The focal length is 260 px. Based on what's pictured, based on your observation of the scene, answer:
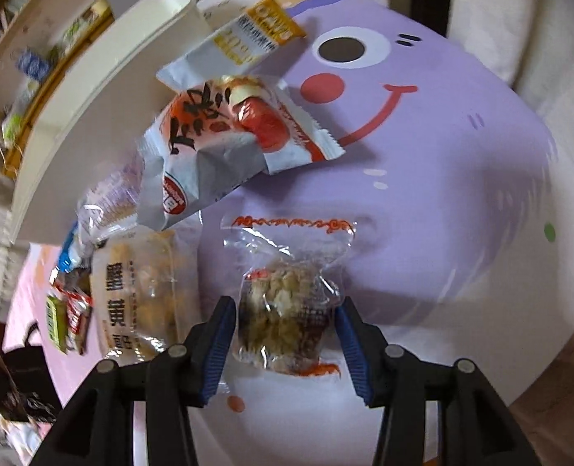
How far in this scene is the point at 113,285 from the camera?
12.4 centimetres

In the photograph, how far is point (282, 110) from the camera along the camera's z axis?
12.8 cm

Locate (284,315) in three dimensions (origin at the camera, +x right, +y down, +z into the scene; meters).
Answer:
(-0.001, 0.036, 0.108)

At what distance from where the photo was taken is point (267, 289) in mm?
112

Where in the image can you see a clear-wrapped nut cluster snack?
(284,312)

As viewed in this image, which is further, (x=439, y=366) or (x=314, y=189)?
(x=314, y=189)

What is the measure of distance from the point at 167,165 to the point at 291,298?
81 millimetres

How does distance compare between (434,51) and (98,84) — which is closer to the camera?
(98,84)

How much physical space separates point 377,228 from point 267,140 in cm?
7.4

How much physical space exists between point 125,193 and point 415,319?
0.202 m

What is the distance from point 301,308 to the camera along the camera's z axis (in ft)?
0.354

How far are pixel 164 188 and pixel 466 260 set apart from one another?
0.513 ft

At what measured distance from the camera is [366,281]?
0.128m

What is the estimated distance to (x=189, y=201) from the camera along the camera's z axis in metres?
0.108

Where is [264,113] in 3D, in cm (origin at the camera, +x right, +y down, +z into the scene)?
(-1.0, -5.7, 11.0)

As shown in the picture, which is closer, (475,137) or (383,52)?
(475,137)

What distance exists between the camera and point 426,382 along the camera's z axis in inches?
2.45

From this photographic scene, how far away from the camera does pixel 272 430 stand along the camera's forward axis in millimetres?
123
